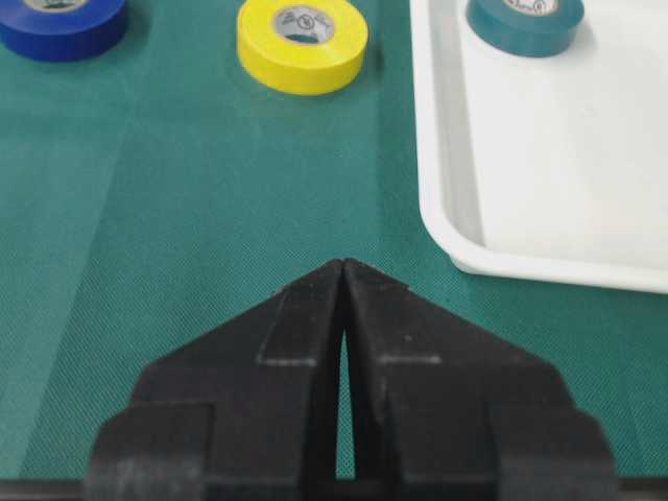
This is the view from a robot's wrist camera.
Is it the case that point x=261, y=480 is closer to the camera than point x=374, y=136?
Answer: yep
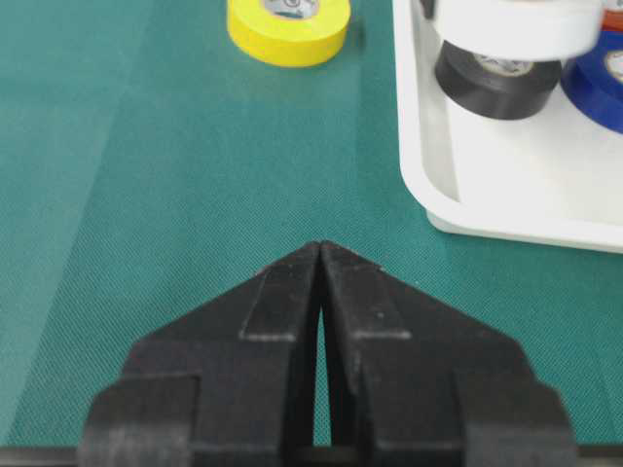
Is it the case that point x=280, y=43 is closer to the camera than point x=226, y=282?
Answer: nope
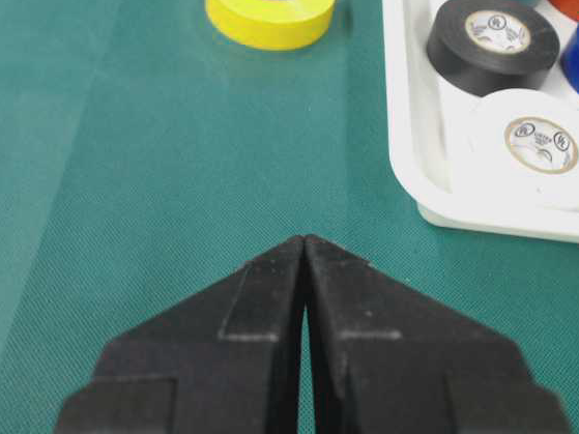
Is it the case that point x=499, y=93 is closer to the camera than point x=513, y=290?
Answer: nope
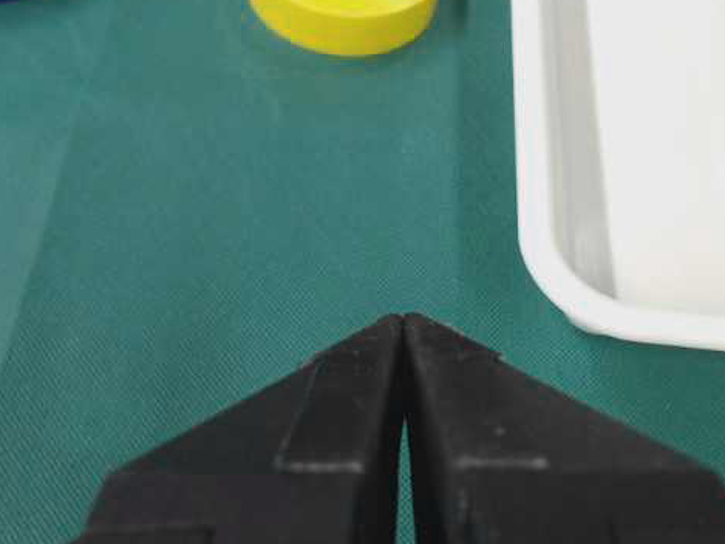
Is it the case that point x=656, y=146 is closer to the camera than point x=280, y=509?
Answer: nope
